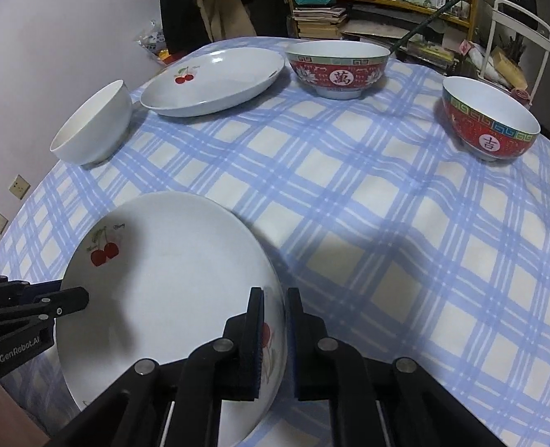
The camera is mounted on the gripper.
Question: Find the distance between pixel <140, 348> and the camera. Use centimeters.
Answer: 14.7 cm.

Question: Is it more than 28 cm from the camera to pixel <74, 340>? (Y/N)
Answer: N

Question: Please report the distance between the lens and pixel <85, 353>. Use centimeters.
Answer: 13.7 cm from the camera.

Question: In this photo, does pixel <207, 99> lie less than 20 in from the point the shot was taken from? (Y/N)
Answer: Y

